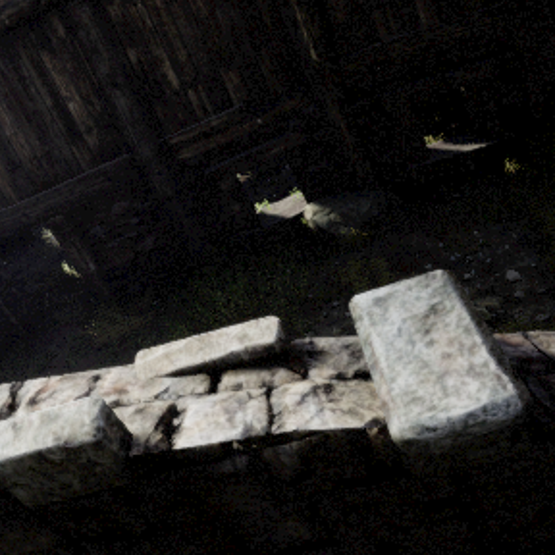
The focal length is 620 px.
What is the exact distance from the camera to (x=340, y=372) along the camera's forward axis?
285 centimetres

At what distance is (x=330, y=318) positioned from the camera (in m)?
7.51

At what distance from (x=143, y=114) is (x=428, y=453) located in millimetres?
6423

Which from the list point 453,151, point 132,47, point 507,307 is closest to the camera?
point 507,307

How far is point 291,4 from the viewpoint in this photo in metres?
7.35

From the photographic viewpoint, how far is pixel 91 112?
775 cm

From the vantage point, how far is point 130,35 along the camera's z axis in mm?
7324

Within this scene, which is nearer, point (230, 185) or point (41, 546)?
point (41, 546)

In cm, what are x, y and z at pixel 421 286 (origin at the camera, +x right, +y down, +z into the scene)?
(62, 3, 297)

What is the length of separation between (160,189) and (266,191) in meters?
2.99

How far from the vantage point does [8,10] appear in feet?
22.5

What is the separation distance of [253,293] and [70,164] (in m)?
3.09

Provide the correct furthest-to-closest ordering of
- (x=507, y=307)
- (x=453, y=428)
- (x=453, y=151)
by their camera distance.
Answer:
(x=453, y=151) → (x=507, y=307) → (x=453, y=428)

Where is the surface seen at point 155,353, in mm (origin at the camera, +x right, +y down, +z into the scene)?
(-624, 379, 3050)

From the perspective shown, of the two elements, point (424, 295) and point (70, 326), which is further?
point (70, 326)

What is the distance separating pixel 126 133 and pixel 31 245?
5.77 metres

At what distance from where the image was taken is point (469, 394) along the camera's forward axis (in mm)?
2450

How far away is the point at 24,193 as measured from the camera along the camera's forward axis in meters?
8.23

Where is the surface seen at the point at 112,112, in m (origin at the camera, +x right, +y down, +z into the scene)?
(-2.17, -2.17, 7.76)

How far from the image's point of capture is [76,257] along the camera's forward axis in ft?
29.0

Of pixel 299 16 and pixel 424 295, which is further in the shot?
pixel 299 16

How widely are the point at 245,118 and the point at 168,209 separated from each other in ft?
5.35

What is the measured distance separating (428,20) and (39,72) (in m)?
4.84
